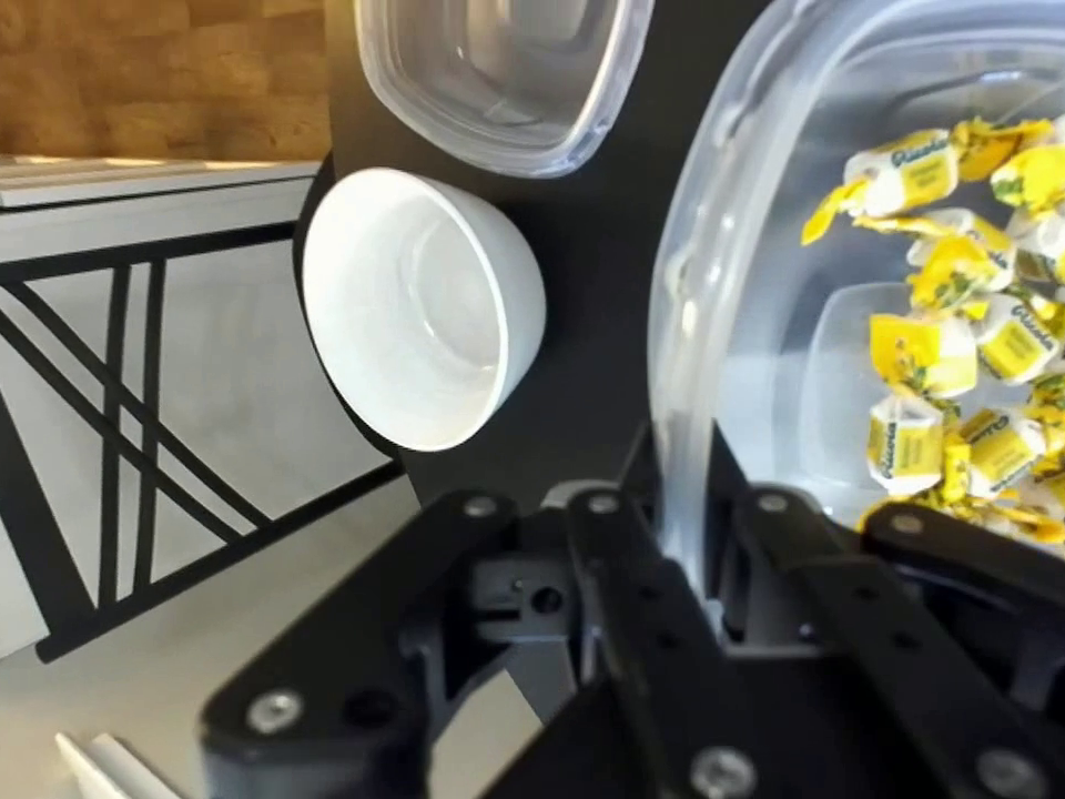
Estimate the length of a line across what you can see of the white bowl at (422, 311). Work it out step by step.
Real span ≈ 15.3 cm
Edge pixels: (301, 253), (529, 367)
Span in pixels = √((529 − 301)² + (367 − 253)²) = 255 px
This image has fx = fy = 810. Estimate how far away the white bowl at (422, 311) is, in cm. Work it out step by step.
Distance = focal length × real span ÷ span in pixels = 810 × 15.3 ÷ 255 = 48.6 cm
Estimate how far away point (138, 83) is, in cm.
192.0
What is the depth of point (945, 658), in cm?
8.6
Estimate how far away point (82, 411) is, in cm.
97.4
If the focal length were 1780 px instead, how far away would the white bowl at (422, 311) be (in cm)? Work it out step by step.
Distance = focal length × real span ÷ span in pixels = 1780 × 15.3 ÷ 255 = 106.8 cm
